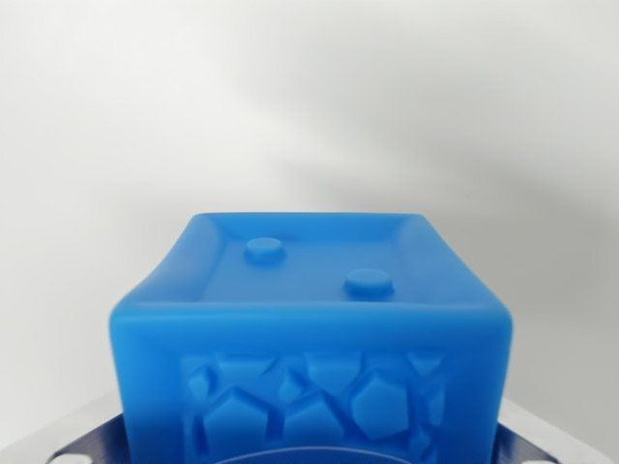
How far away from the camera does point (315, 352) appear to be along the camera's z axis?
70 mm

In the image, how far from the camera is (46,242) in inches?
8.38

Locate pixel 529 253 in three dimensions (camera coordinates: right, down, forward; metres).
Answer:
(0.092, 0.009, 0.214)

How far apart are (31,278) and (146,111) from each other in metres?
0.092

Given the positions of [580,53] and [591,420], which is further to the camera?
[591,420]

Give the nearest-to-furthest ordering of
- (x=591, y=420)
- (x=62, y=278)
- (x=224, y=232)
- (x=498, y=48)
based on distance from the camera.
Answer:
1. (x=224, y=232)
2. (x=498, y=48)
3. (x=62, y=278)
4. (x=591, y=420)

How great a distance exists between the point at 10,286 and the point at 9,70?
0.304 feet

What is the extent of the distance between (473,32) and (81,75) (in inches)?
6.03

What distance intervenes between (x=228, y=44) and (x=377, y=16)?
2.29 inches

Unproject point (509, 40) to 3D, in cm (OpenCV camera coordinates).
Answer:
(7.4, -7.5, 19.0)

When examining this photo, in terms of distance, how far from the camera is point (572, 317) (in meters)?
0.223

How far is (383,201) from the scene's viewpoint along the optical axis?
0.208m

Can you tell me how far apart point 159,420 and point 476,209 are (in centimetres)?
16.7

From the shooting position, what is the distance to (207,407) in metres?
0.073

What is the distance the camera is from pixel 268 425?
7.4 cm

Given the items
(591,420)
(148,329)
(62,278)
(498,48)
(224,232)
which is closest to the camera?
(148,329)

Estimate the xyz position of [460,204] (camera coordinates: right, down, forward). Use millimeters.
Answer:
(61, -12, 208)

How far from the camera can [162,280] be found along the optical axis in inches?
3.09

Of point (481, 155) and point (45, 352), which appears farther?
point (45, 352)

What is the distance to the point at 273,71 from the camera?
0.634ft

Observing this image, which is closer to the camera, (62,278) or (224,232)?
(224,232)

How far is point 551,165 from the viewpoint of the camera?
20.4 cm

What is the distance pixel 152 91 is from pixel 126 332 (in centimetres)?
15.0
